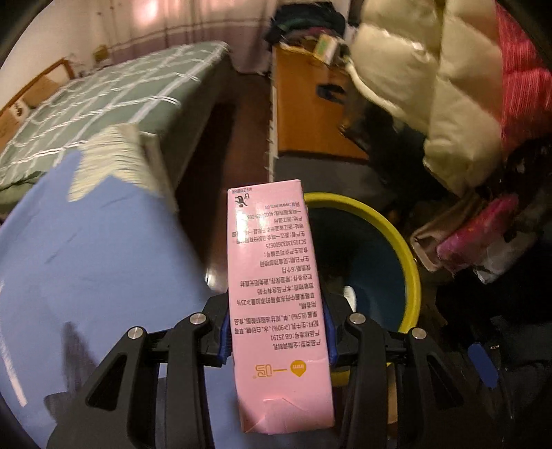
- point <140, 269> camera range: 6.3in
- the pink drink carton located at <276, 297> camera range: 3.4in
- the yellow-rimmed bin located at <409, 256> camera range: 9.5in
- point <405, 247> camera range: 9.8in
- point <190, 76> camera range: 33.0in
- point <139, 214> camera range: 7.4in
